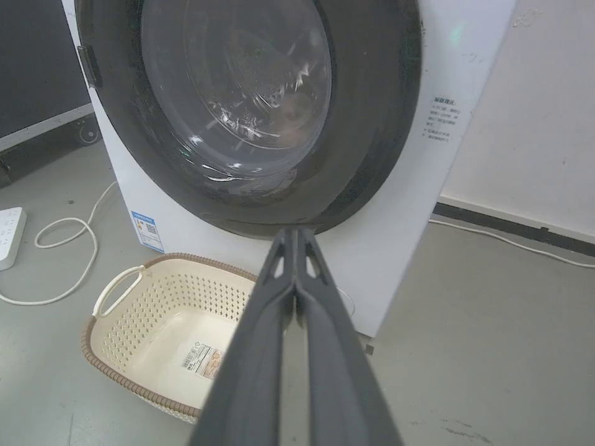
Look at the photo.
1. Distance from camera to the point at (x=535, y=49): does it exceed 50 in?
no
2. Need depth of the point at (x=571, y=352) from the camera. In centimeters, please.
64.7
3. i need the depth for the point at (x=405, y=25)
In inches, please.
10.4
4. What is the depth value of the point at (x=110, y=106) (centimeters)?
47.9
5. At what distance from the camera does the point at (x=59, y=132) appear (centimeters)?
125.2
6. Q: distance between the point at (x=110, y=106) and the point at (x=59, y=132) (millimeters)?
1082
